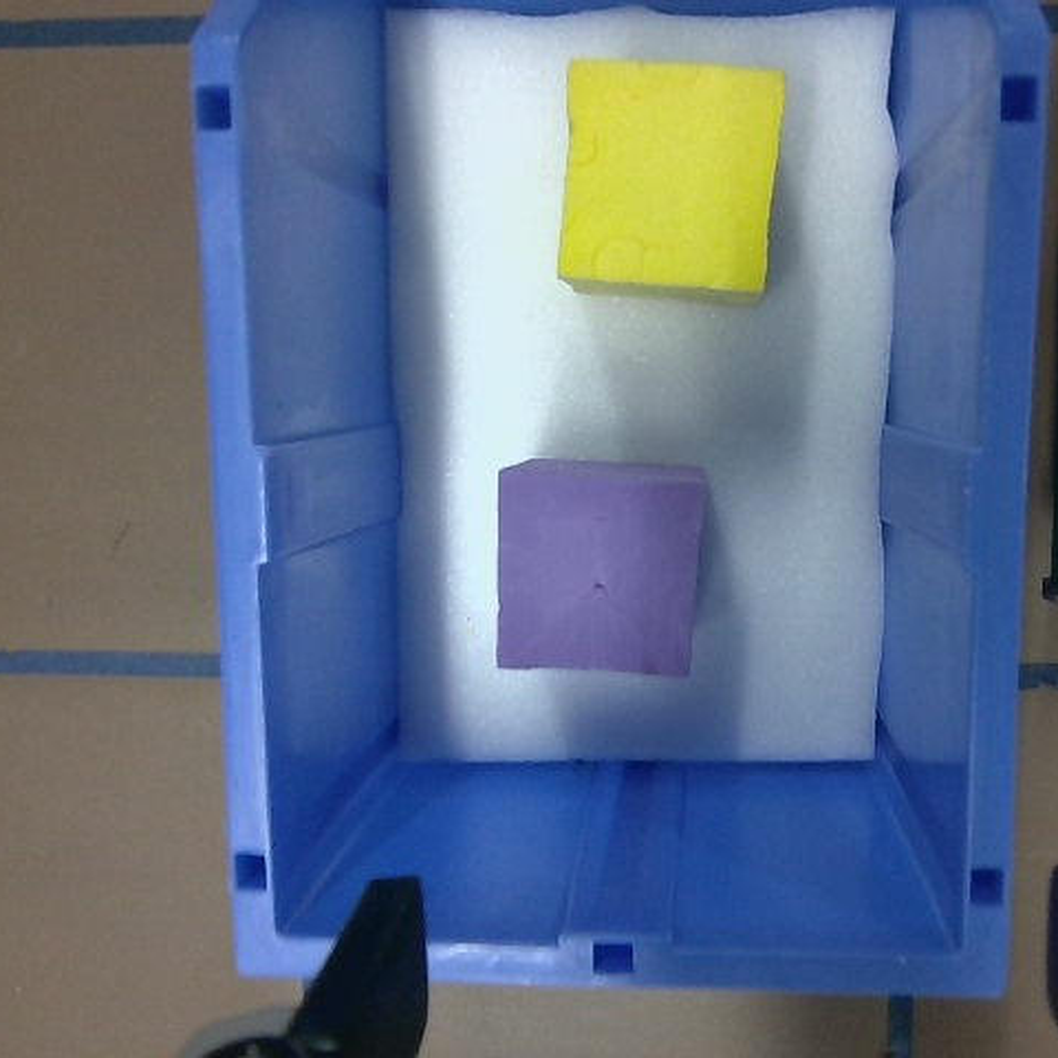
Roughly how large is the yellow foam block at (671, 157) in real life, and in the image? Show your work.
Real span ≈ 6.0 cm
Opposite edges: (664, 287), (677, 62)
Span in pixels = √((677 − 664)² + (287 − 62)²) = 225 px
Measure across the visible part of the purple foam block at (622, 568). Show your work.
Real span ≈ 5.7 cm
Opposite edges: (498, 562), (697, 572)
Span in pixels = √((697 − 498)² + (572 − 562)²) = 199 px
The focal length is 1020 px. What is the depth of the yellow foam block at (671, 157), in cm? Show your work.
Distance = focal length × real span ÷ span in pixels = 1020 × 6.0 ÷ 225 = 27.2 cm
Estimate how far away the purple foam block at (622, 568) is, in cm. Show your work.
Distance = focal length × real span ÷ span in pixels = 1020 × 5.7 ÷ 199 = 29.2 cm
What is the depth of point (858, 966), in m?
0.257
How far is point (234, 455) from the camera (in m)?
0.253
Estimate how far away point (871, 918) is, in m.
0.274
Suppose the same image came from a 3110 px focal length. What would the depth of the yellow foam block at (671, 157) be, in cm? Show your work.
Distance = focal length × real span ÷ span in pixels = 3110 × 6.0 ÷ 225 = 82.9 cm
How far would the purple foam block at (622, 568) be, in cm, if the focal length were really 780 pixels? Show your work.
Distance = focal length × real span ÷ span in pixels = 780 × 5.7 ÷ 199 = 22.3 cm
